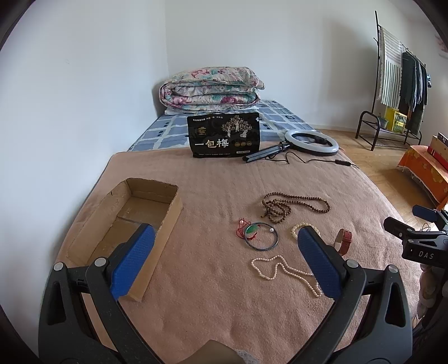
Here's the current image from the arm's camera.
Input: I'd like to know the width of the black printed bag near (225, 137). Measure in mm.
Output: 148 mm.
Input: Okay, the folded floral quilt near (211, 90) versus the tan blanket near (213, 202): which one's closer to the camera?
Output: The tan blanket.
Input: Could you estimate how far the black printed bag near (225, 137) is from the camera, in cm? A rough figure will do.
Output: 55 cm.
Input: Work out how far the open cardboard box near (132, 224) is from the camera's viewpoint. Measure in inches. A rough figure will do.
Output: 13 in.
